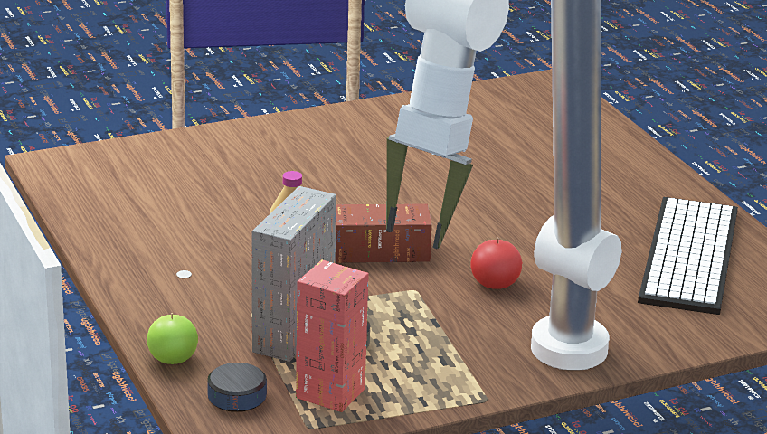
Tell me how far into the scene point x=276, y=49 sits, measured from the camera.
Answer:
About 19 ft
Please determine how far apart point x=627, y=429 and the keyboard @ x=689, y=256 are.
Answer:
About 3 ft
Depth comparison between the box @ x=331, y=334 and the keyboard @ x=689, y=256: which is farther?
Answer:
The keyboard
What's the range from the camera to point x=180, y=343?
Answer:
About 9 ft
Does the camera see point x=719, y=262 at a greater distance than point x=328, y=285?
Answer:
Yes
